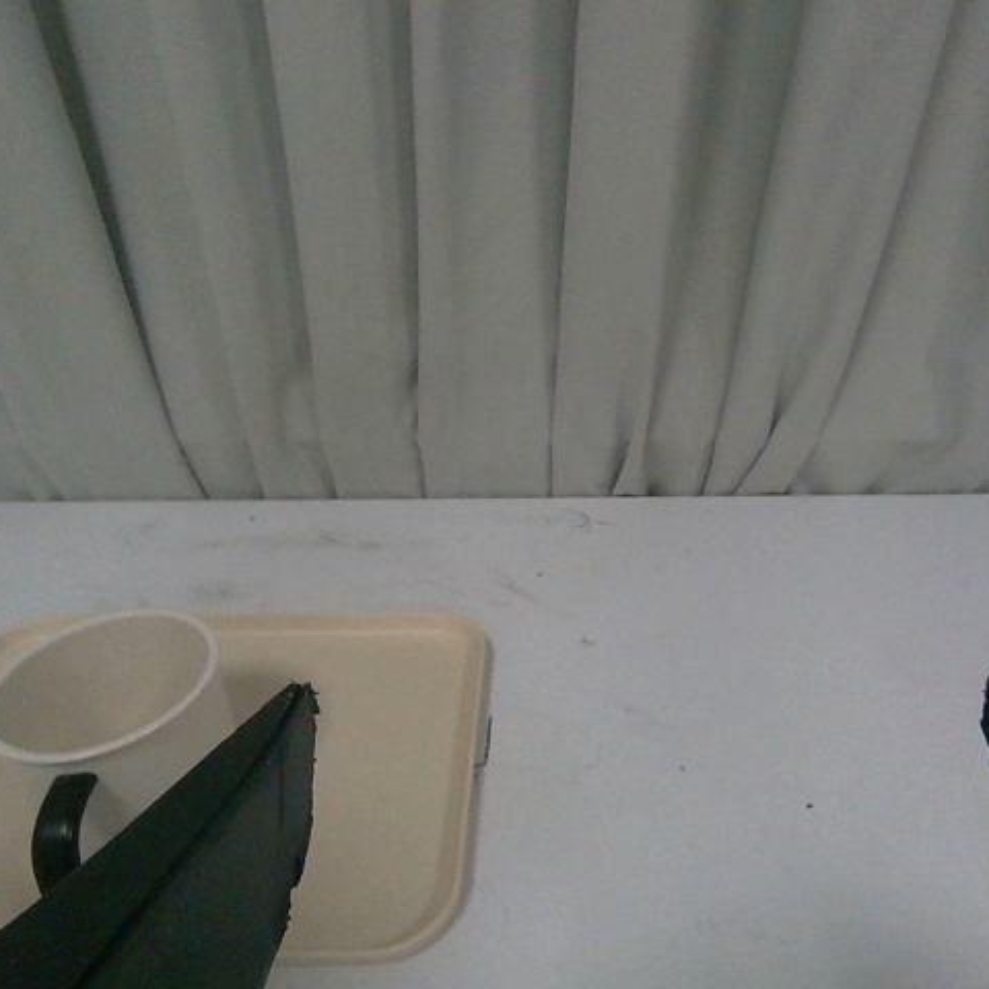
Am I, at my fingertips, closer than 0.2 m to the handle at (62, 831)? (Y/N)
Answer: N
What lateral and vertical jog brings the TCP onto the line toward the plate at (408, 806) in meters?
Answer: 0.078 m left / 0.258 m down
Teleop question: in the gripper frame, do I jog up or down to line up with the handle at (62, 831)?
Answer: down
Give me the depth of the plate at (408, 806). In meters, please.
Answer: 0.399 m
